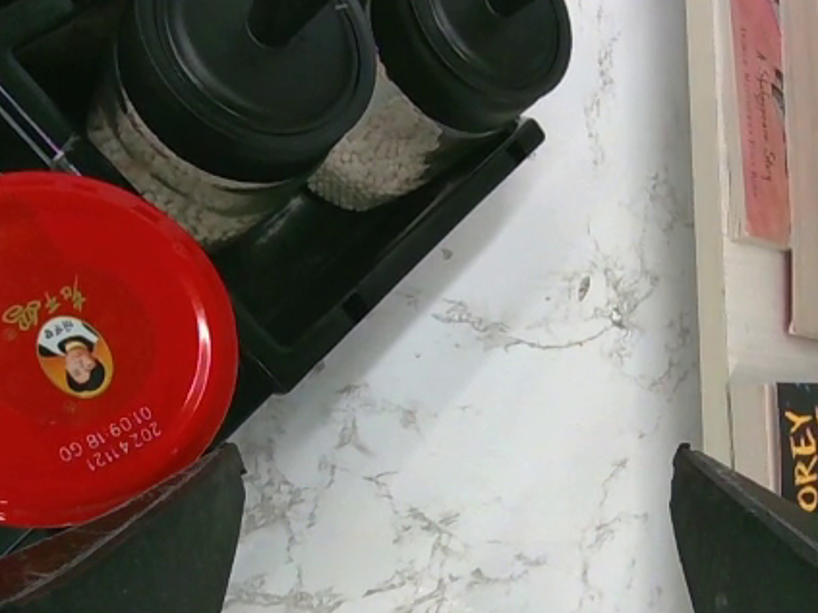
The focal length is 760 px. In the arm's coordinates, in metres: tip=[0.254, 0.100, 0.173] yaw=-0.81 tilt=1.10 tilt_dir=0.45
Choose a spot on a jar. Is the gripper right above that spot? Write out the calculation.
Jar: pixel (242, 66)
Where the gripper would land: (237, 474)
Error right in the image: about -0.034 m
Error up in the image: about 0.097 m
Image right, in the arm's axes = (cos(yaw), sin(yaw)) = (cos(-0.81), sin(-0.81)) = (0.689, -0.724)
Image up, in the arm's axes = (-sin(yaw), cos(yaw)) = (0.724, 0.689)
Move = error right * image right + error up * image up = -0.034 * (0.689, -0.724) + 0.097 * (0.724, 0.689) = (0.047, 0.091) m
Goal = tip + move = (0.254, 0.100) + (0.047, 0.091) = (0.301, 0.191) m
Length of the move = sqrt(0.047^2 + 0.091^2) = 0.102 m
Lined up (within 0.02 m)? 0.102 >= 0.02, so no
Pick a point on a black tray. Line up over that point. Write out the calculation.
Black tray: pixel (35, 66)
Where the gripper would land: (237, 474)
Error right in the image: about -0.077 m
Error up in the image: about 0.105 m
Image right, in the arm's axes = (cos(yaw), sin(yaw)) = (cos(-0.81), sin(-0.81)) = (0.689, -0.724)
Image up, in the arm's axes = (-sin(yaw), cos(yaw)) = (0.724, 0.689)
Move = error right * image right + error up * image up = -0.077 * (0.689, -0.724) + 0.105 * (0.724, 0.689) = (0.023, 0.128) m
Goal = tip + move = (0.254, 0.100) + (0.023, 0.128) = (0.277, 0.228) m
Length of the move = sqrt(0.023^2 + 0.128^2) = 0.130 m
Lined up to begin with (within 0.02 m)? 0.130 >= 0.02, so no
